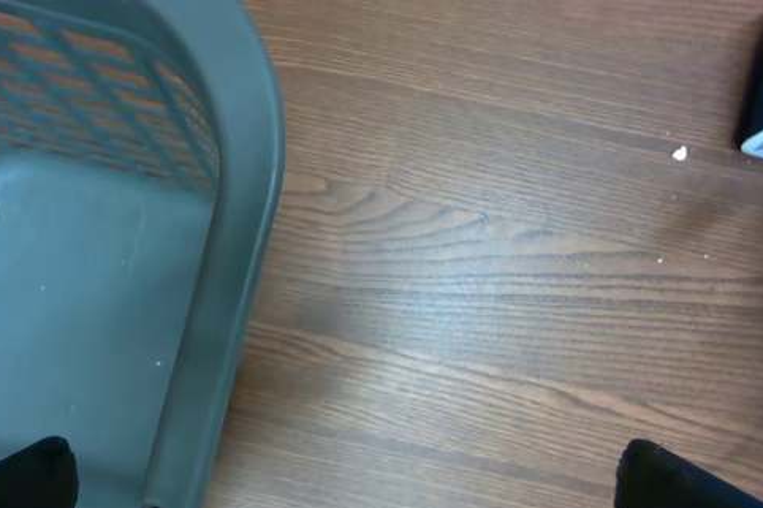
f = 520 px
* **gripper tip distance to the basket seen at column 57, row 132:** 0.336 m.
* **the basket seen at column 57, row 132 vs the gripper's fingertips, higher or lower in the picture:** Higher.
